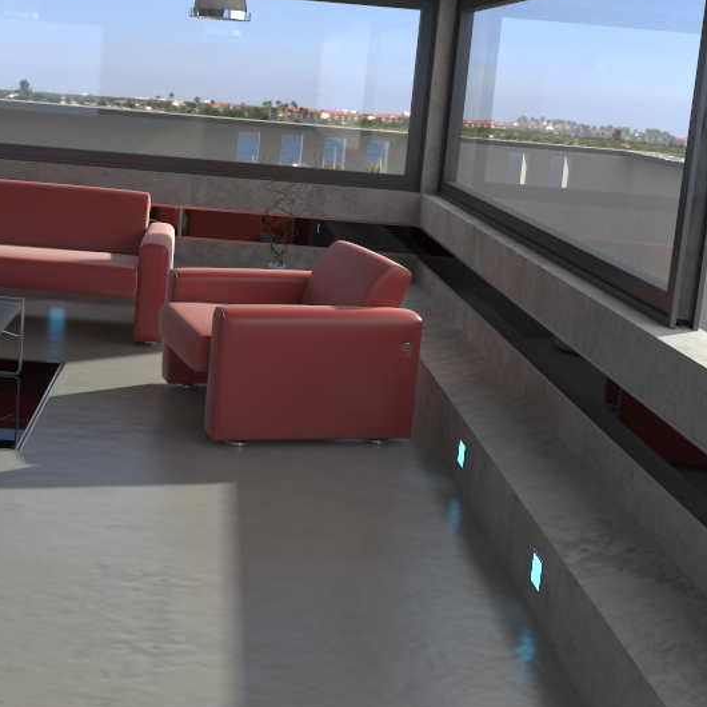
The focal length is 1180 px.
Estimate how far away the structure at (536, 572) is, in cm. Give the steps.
Endpoints: (539, 555), (534, 590)
True size ≈ 12.1 cm
Size in pixels = √((539 - 534)² + (590 - 555)²) = 35 px
Depth = focal length · true size / size in pixels = 1180 · 12.1 / 35 = 407.9 cm
